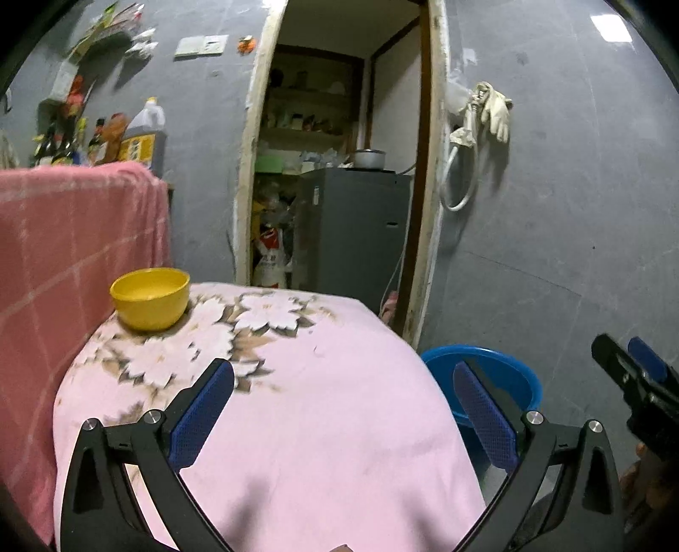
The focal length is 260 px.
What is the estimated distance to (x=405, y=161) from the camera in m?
1.359

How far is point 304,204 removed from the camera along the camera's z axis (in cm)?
141.0

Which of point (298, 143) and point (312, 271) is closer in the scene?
point (312, 271)

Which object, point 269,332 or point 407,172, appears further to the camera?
point 407,172

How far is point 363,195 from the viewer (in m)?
1.213

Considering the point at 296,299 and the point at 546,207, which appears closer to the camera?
the point at 296,299

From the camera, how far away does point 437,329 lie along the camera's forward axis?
3.669 feet

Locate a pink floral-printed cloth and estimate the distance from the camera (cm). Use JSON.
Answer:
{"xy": [296, 403], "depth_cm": 23.0}

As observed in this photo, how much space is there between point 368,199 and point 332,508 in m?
1.249

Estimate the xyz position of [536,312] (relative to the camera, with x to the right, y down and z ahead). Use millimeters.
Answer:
(609, 82, 641)

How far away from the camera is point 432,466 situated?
17.5 centimetres

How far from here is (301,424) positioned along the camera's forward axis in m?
0.204

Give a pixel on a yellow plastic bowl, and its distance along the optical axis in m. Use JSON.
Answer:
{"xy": [151, 304], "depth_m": 0.278}

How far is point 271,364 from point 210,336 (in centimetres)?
10.9

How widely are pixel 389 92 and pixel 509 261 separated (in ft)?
4.787

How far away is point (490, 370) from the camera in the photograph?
50.0cm

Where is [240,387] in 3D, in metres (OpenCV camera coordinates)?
(-0.103, 0.104, 0.239)

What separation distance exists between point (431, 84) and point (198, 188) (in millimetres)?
993

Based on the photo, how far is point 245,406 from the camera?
8.36 inches

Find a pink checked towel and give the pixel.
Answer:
(63, 254)
